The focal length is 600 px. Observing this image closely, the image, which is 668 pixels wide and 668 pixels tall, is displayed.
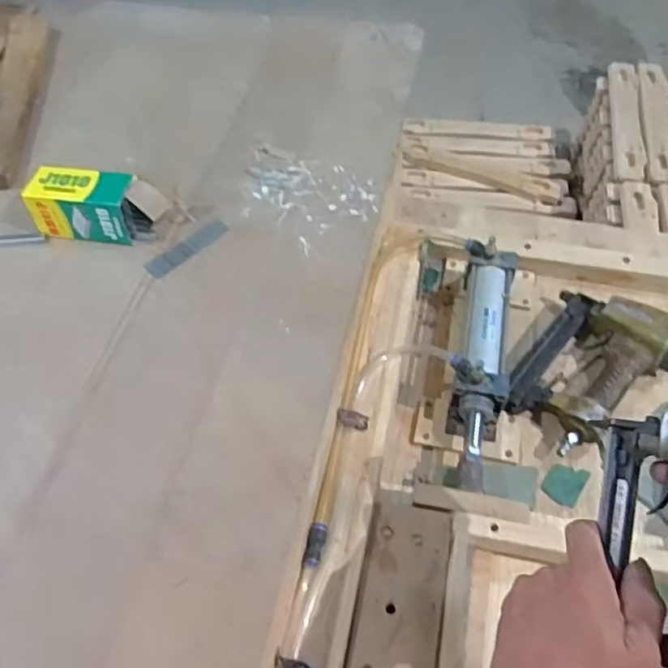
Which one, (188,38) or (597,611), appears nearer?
(597,611)

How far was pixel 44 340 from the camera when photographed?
0.635m

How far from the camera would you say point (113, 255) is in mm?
706

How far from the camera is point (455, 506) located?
1.991 ft

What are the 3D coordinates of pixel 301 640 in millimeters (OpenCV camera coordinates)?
(-29, 269, 529)

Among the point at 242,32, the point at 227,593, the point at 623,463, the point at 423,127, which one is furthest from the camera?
the point at 423,127

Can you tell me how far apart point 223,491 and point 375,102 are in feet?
1.896

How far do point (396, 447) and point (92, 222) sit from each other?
1.446ft

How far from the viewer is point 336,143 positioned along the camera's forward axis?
0.802 meters

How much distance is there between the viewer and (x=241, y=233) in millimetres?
719

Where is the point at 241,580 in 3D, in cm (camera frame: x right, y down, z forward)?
(-7.5, 20.1, 48.9)

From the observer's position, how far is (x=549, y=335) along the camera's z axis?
2.539 feet

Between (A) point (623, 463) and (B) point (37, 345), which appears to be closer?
(A) point (623, 463)

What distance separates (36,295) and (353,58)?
561 millimetres

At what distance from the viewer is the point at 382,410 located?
2.170 feet

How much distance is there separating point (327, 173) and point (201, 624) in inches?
21.03

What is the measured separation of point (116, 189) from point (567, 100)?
7.210 feet

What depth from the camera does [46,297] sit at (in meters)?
0.671

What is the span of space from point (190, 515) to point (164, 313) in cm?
23.2

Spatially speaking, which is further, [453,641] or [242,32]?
[242,32]

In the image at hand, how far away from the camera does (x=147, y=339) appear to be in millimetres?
636

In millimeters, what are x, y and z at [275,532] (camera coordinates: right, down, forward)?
(-50, 168, 511)

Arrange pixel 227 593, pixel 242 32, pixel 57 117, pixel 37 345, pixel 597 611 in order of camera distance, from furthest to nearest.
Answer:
1. pixel 242 32
2. pixel 57 117
3. pixel 37 345
4. pixel 227 593
5. pixel 597 611
